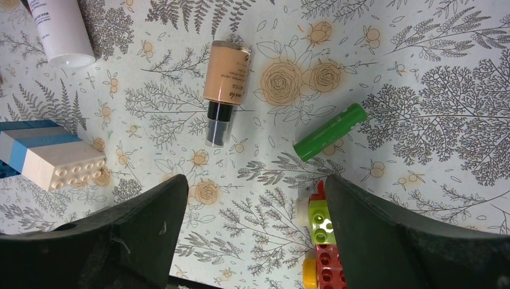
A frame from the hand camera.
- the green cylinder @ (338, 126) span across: 17 mm
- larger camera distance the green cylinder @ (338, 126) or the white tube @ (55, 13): The white tube
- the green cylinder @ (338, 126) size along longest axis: 69 mm
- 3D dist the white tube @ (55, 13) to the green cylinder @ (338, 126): 304 mm
